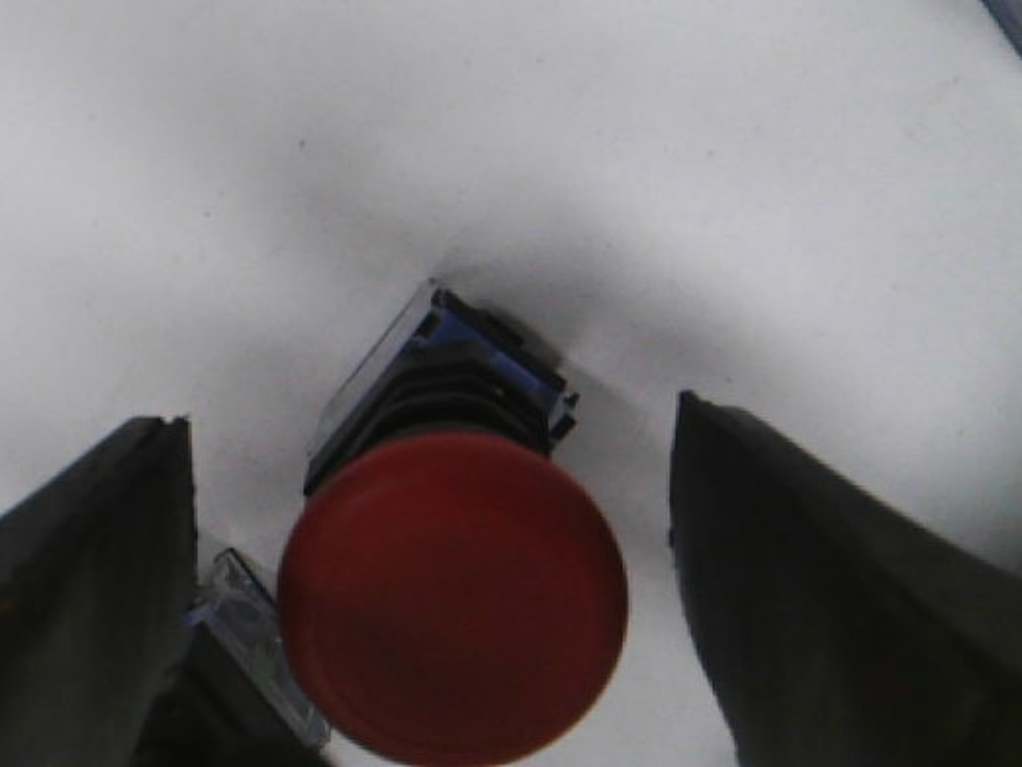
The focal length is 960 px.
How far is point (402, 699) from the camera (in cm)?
10.5
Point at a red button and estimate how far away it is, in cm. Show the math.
Position in the image: (455, 580)
Opposite edges: (278, 599), (627, 599)
Apparent size = 627 - 278 = 349 px
Real size ≈ 3.8 cm
Depth = focal length × real size / apparent size = 960 × 3.8 / 349 = 10.5 cm
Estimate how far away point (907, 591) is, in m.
0.07
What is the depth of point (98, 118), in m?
0.17
